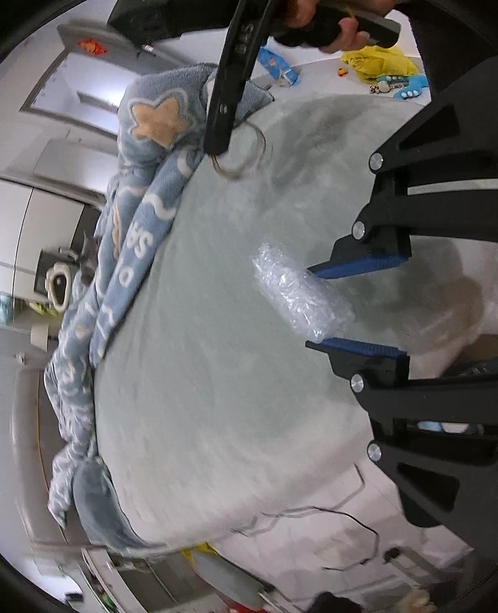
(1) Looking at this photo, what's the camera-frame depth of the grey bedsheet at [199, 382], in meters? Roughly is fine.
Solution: 0.26
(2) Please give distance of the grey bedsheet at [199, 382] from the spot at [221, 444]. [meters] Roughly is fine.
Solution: 0.08
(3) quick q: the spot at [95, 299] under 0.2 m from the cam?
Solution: no
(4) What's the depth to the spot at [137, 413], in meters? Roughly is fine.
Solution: 0.39
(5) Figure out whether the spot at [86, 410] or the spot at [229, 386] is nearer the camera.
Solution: spot at [229, 386]
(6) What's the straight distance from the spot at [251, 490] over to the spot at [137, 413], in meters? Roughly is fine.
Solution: 0.28
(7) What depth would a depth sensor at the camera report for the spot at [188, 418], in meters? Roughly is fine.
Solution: 0.27
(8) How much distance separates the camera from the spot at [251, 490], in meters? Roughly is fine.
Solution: 0.21
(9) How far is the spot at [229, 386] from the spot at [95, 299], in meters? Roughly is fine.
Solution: 0.48
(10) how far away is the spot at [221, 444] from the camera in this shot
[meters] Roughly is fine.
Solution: 0.23
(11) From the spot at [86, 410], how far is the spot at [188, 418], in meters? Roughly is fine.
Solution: 0.76
